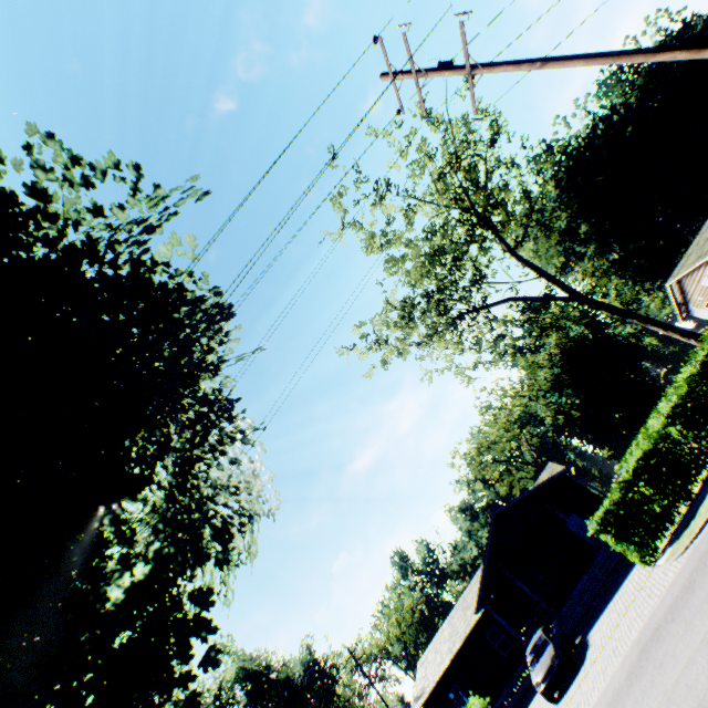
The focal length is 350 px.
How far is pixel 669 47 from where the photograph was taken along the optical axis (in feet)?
19.9

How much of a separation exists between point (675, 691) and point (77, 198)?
1892 cm

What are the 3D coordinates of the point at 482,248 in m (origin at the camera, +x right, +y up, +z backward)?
(9.25, 7.58, -25.41)

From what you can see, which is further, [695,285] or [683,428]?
[695,285]

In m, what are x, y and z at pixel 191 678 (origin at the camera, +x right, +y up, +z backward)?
(-4.55, -9.12, -9.95)

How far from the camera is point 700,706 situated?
226 inches

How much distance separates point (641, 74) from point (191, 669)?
9653 cm

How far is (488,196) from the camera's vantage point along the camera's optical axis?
22.3 metres

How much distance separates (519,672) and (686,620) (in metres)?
22.9

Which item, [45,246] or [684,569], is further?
[684,569]

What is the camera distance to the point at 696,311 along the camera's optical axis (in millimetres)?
34250

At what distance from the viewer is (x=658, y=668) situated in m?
7.89

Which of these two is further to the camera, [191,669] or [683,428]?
[683,428]

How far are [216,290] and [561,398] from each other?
57430 millimetres

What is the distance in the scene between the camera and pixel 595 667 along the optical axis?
12.3 m

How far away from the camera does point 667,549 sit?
41.3 feet

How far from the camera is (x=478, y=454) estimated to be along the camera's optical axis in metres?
67.1

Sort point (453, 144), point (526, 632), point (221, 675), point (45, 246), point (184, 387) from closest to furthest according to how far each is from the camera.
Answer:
point (45, 246) → point (184, 387) → point (453, 144) → point (526, 632) → point (221, 675)

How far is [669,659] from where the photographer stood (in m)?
7.66

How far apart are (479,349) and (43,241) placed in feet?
71.9

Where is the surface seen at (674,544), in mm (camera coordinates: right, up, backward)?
(10976, -6540, -12133)

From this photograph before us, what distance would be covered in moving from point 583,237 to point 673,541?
51.4 metres

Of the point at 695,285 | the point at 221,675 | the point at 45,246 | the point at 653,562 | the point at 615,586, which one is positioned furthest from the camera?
the point at 221,675
